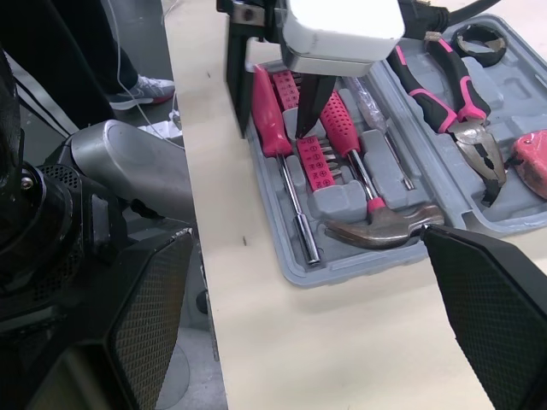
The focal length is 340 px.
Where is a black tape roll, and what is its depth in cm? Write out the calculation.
Location: (472, 33)
Edges: (454, 32), (504, 54)
Span in the image = √((504 - 454)² + (54 - 32)²) = 55 px
Physical span ≈ 4.6 cm
Depth = focal length · physical span / span in the image = 340 · 4.6 / 55 = 28.4 cm
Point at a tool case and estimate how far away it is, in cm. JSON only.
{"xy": [511, 85], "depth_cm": 27.5}
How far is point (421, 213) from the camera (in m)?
0.222
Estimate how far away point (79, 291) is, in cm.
25.4
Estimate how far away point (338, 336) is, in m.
0.205
